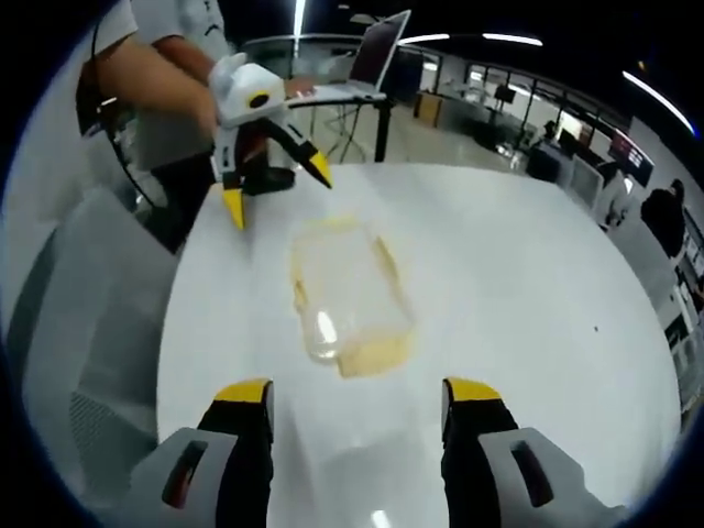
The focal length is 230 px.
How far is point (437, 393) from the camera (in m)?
0.18
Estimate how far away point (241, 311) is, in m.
0.22
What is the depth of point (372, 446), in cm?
14.7
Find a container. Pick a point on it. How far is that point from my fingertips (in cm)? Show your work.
Where the fingertips would meet: pixel (375, 365), depth ≈ 12.8 cm
Container: pixel (348, 292), depth ≈ 24.8 cm
Forward = object depth - fingertip depth = 24.8 - 12.8 = 12.0 cm
Right of the fingertips ≈ -2.0 cm
Down from the fingertips ≈ -3.2 cm
Straight-line distance = √(forward² + right² + down²) = √(12.0² + (-2.0)² + (-3.2)²) = 12.6 cm
